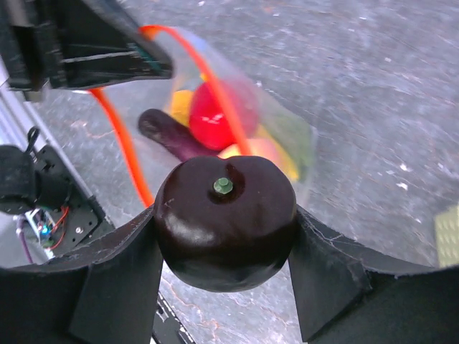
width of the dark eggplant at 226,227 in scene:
2.3 inches
